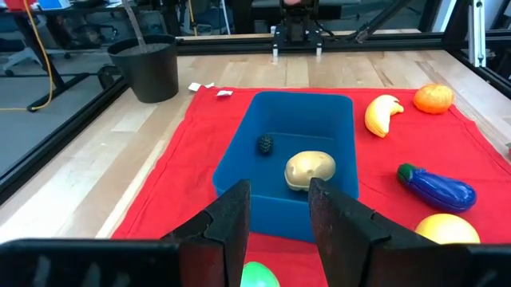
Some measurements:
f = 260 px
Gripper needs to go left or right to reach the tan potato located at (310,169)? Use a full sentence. Measured against the claw, the tan potato located at (310,169) lies right.
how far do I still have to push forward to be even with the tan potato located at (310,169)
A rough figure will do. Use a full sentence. Projected onto the approach axis, the distance from the fingertips to the tan potato located at (310,169) comes to 6 inches.
